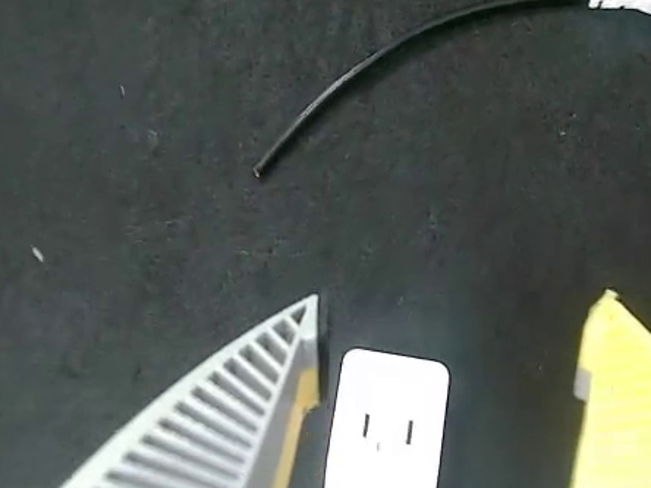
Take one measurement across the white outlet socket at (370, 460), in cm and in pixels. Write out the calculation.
Actual size ~ 2.9 cm
Edges: (327, 455), (439, 470)
Size in pixels = sqrt((439 - 327)**2 + (470 - 455)**2) = 113 px
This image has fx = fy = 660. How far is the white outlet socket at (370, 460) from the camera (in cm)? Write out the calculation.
Depth = focal length * actual size / size in pixels = 660 * 2.9 / 113 = 16.9 cm
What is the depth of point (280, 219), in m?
0.21
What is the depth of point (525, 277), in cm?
20.4
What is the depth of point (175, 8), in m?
0.22
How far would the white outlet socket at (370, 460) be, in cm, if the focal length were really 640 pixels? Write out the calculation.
Depth = focal length * actual size / size in pixels = 640 * 2.9 / 113 = 16.4 cm
